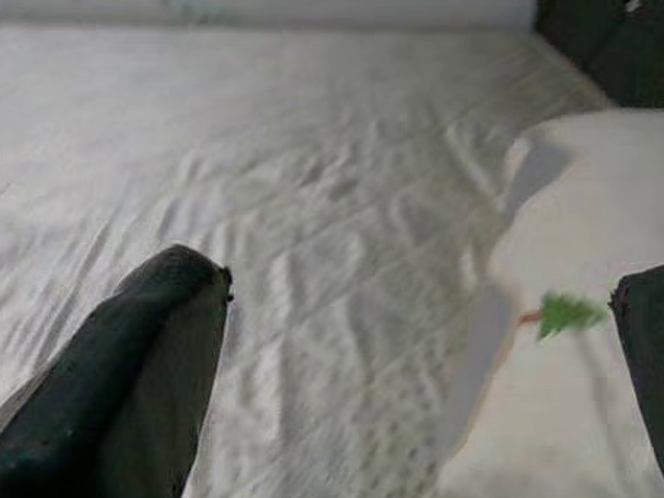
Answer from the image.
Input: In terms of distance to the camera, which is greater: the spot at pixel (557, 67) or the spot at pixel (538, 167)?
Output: The spot at pixel (557, 67).
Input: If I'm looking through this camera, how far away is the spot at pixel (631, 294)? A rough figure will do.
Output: About 10 centimetres.
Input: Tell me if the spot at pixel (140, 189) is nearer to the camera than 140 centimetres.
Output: Yes.
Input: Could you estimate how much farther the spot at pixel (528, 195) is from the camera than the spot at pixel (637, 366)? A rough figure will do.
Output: About 44 centimetres.
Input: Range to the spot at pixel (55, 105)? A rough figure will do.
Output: About 97 centimetres.
